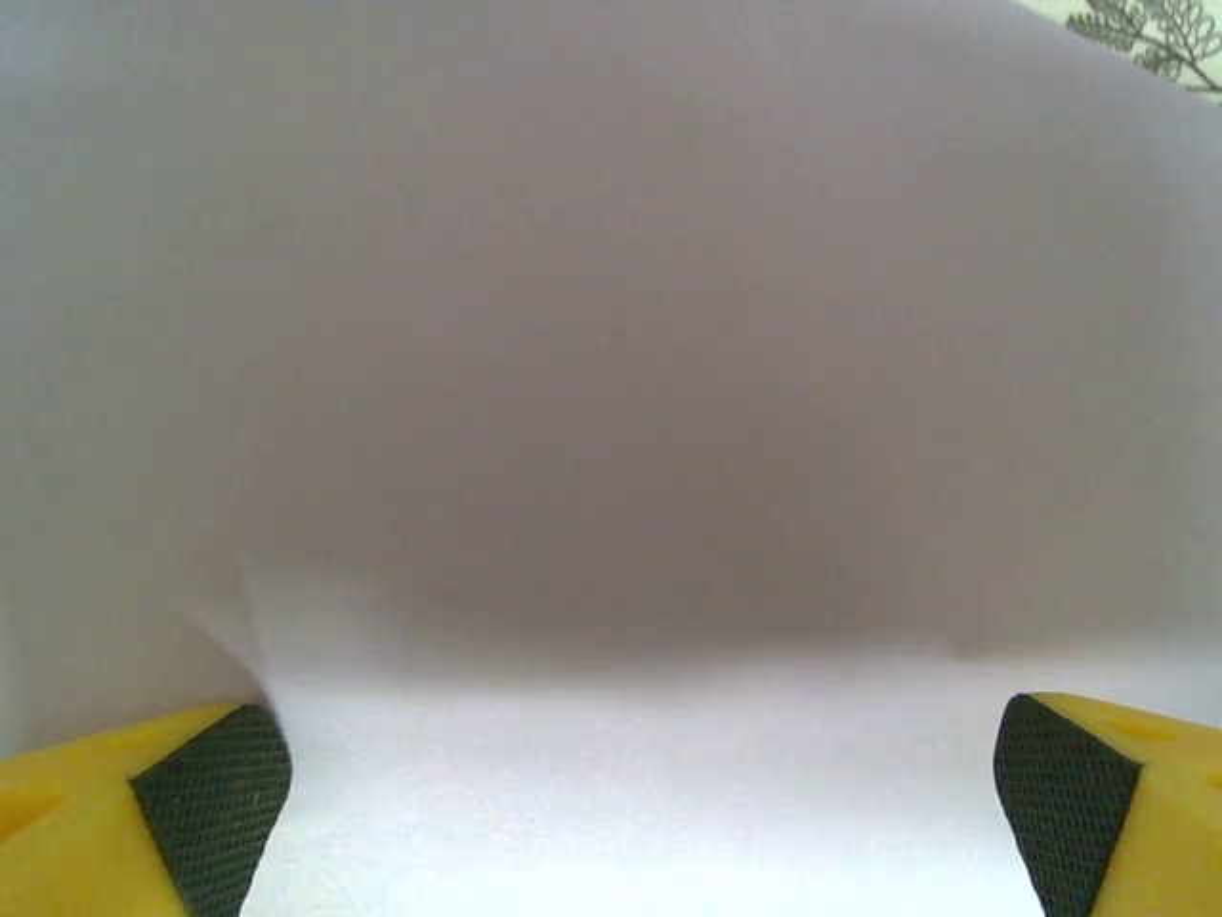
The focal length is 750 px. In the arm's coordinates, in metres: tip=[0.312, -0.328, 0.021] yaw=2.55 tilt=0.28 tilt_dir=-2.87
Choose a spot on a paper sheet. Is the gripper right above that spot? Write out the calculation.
Paper sheet: pixel (634, 405)
Where the gripper would land: (622, 703)
Gap right in the image: about 0.002 m
Gap up in the image: about 0.041 m
Image right, in the arm's axes = (cos(yaw), sin(yaw)) = (cos(2.55), sin(2.55)) = (-0.830, 0.558)
Image up, in the arm's axes = (-sin(yaw), cos(yaw)) = (-0.558, -0.830)
Move = gap right * image right + gap up * image up = 0.002 * (-0.830, 0.558) + 0.041 * (-0.558, -0.830) = (-0.025, -0.033) m
New position = tip + move = (0.312, -0.328) + (-0.025, -0.033) = (0.287, -0.361) m
Length of the move = sqrt((-0.025)^2 + (-0.033)^2) = 0.041 m
Lined up (within 0.02 m)? 0.041 >= 0.02, so no
